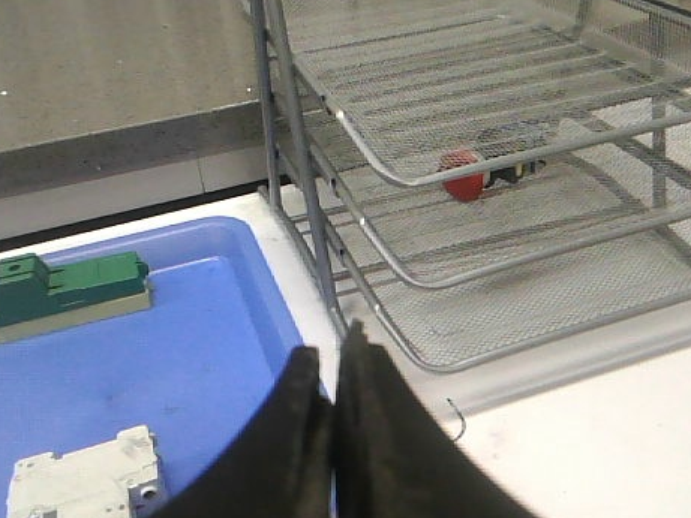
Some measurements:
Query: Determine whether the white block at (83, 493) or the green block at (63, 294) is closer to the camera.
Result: the white block
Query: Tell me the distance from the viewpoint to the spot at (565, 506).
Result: roughly 0.406 m
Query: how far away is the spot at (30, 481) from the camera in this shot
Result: roughly 0.398 m
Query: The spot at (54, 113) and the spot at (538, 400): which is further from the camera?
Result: the spot at (54, 113)
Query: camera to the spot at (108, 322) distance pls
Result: roughly 0.566 m
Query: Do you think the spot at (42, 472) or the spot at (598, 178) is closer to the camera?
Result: the spot at (42, 472)
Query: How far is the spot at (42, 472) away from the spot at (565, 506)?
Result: roughly 0.282 m
